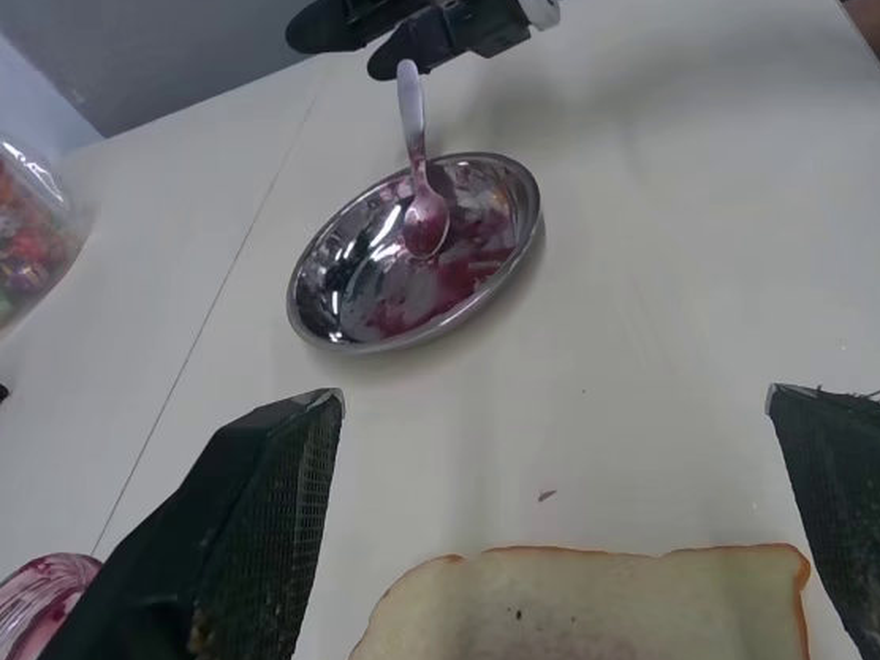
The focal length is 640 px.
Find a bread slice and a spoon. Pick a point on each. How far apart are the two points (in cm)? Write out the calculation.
Bread slice: pixel (515, 638), depth ≈ 18.8 cm
Spoon: pixel (428, 216), depth ≈ 35.2 cm
Gap in the image plane ≈ 16.8 cm
Depth gap = 35.2 - 18.8 = 16.4 cm
Total distance = √(gap in the image plane² + depth gap²) = √(16.8² + 16.4²) = 23.5 cm
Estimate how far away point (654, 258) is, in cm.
28.2
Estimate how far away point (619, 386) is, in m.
0.247
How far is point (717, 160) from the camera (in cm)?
30.7
